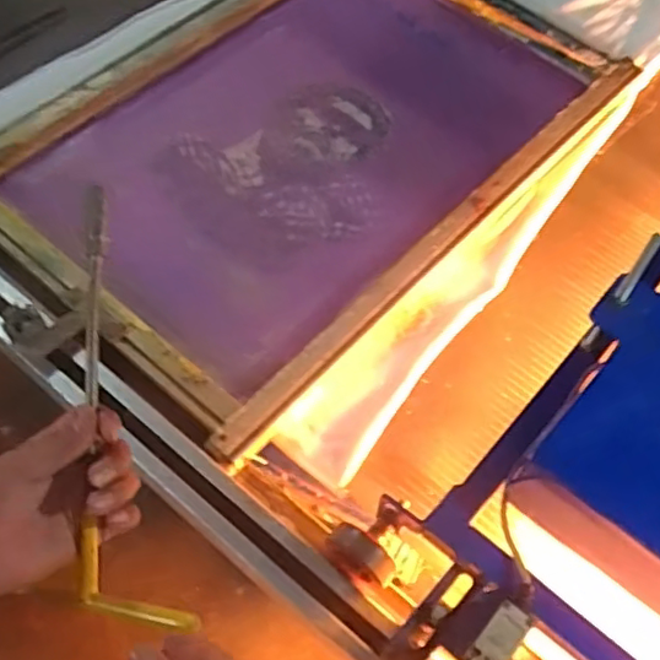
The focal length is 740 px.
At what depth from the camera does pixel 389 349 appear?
32.03 inches

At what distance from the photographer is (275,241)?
2.900 ft

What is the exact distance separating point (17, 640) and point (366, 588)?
0.30 meters

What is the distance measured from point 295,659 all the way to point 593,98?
1.08 m

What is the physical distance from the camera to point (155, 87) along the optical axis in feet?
3.14

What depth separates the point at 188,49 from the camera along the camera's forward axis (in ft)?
3.25

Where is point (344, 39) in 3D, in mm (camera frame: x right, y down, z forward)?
(22, -402, 1061)

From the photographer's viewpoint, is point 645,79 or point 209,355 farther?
point 645,79

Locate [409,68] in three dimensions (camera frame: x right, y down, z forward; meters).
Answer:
(0.114, -0.370, 1.070)

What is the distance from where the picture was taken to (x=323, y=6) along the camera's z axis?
108.5 cm

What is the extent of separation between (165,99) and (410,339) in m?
0.43

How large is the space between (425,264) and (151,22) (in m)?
0.46

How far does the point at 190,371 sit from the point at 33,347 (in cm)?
15.3

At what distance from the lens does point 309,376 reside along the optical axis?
2.568ft

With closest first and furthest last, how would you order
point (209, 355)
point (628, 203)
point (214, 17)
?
point (209, 355) → point (628, 203) → point (214, 17)

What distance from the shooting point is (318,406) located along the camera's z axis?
2.530 feet

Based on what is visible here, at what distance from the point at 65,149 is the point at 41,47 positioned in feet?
0.41

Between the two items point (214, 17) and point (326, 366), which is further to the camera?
point (214, 17)

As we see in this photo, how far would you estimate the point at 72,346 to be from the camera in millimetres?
767

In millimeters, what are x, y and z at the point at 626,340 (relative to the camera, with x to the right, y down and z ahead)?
(275, 10, 672)

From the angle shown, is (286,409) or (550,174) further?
(550,174)

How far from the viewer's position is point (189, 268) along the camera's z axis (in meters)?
0.85

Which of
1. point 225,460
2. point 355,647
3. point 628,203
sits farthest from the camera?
point 628,203
